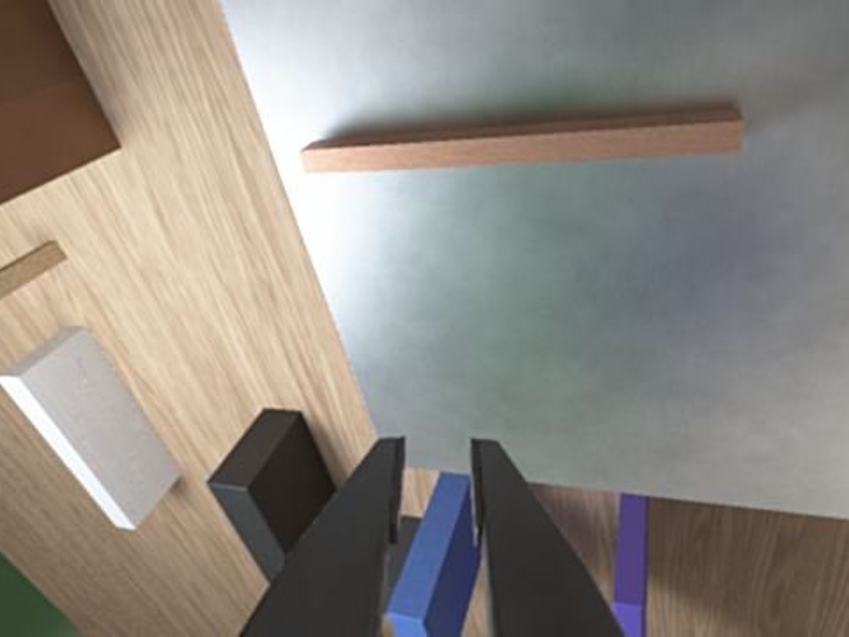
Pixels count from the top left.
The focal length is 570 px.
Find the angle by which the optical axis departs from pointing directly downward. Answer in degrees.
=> 41
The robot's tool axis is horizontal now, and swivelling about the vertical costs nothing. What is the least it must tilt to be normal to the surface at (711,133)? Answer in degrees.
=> 89
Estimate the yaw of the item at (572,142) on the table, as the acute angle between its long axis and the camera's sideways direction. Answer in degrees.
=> 11
